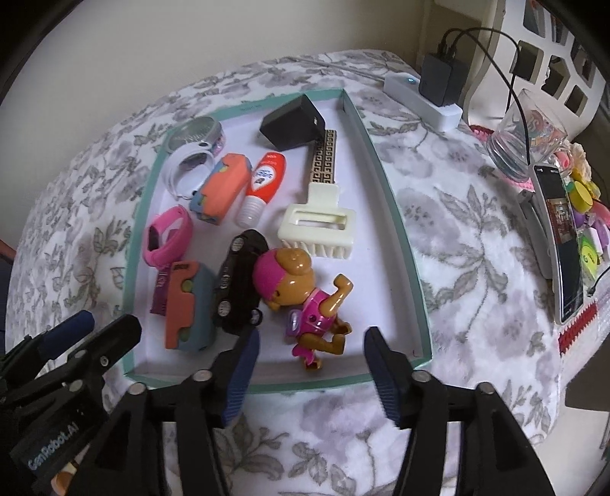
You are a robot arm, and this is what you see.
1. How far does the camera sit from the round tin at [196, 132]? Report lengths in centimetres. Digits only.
22
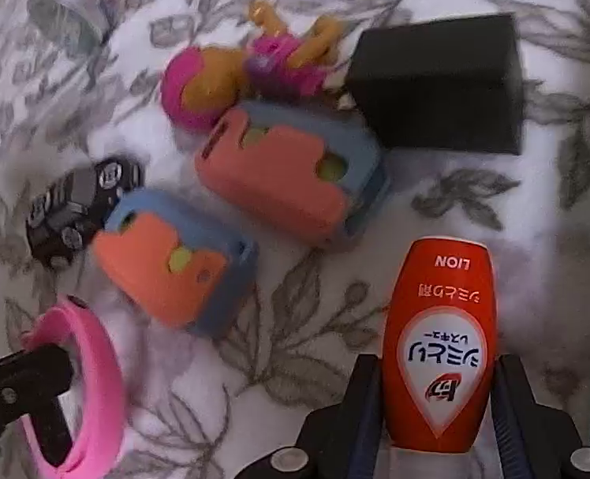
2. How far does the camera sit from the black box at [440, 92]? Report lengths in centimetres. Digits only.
13
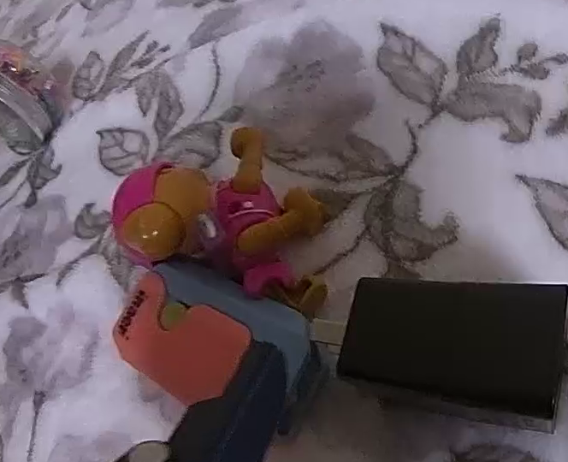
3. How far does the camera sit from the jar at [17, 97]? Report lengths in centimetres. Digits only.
25
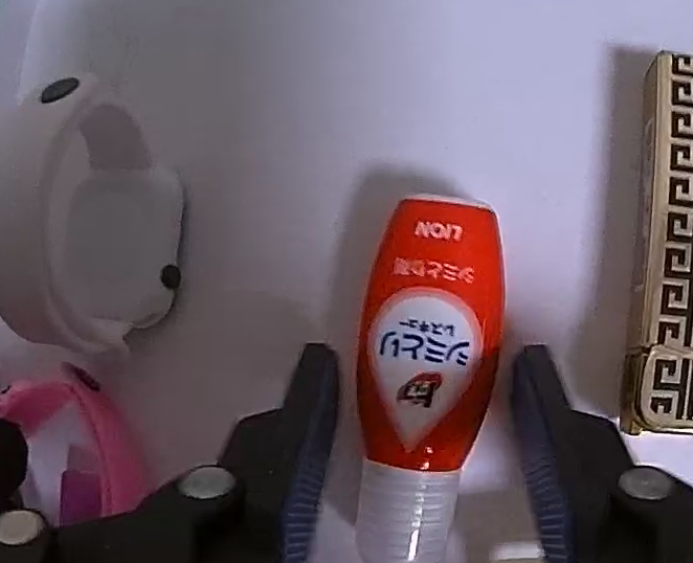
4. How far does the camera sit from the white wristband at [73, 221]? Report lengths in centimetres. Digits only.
12
